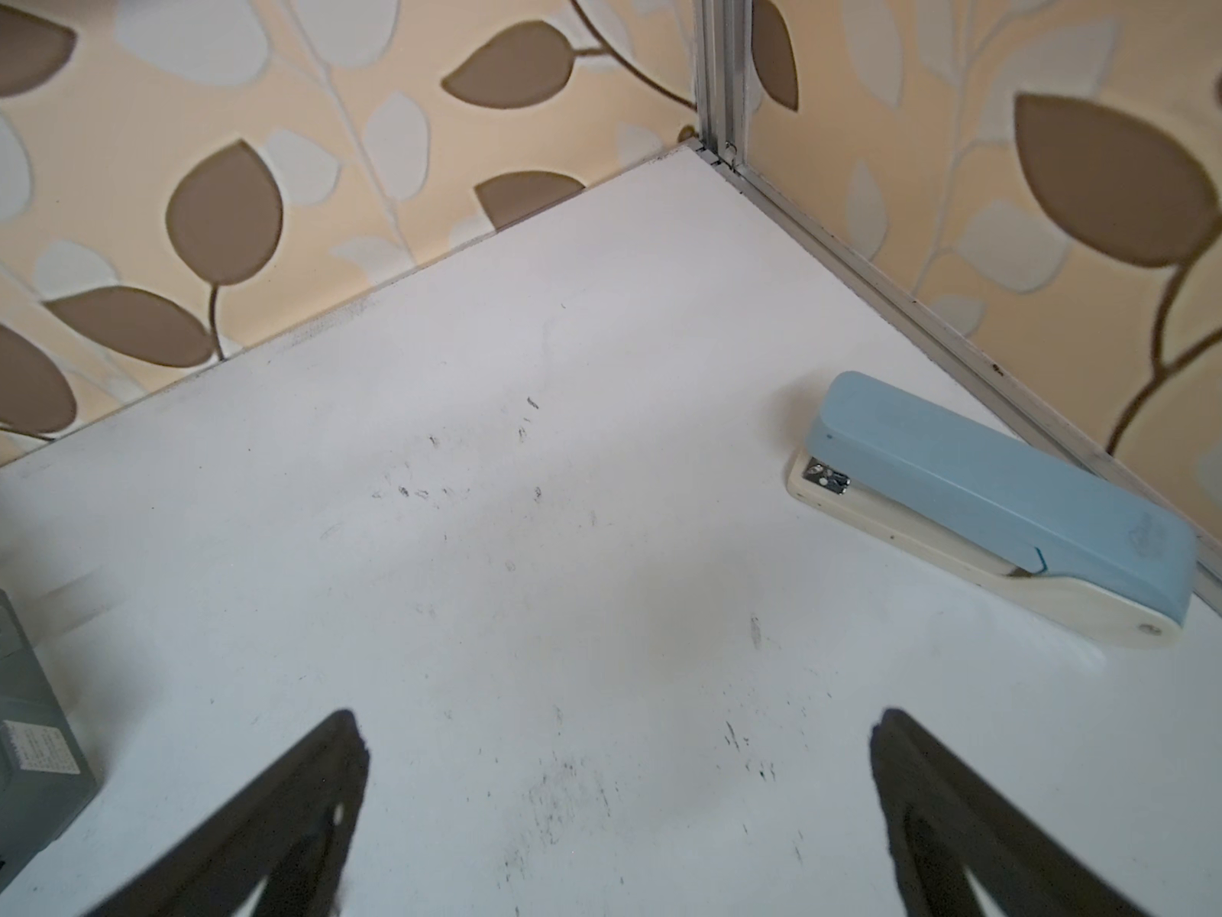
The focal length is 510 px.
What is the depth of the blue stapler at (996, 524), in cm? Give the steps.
Real span: about 6.2 cm
Edges: (970, 580), (1032, 447)
Apparent span = sqrt((1032 - 970)^2 + (580 - 447)^2) = 147 px
Distance = focal length * real span / apparent span = 510 * 6.2 / 147 = 21.5 cm
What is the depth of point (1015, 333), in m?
0.338
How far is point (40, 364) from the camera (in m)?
0.428
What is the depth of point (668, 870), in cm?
20.7
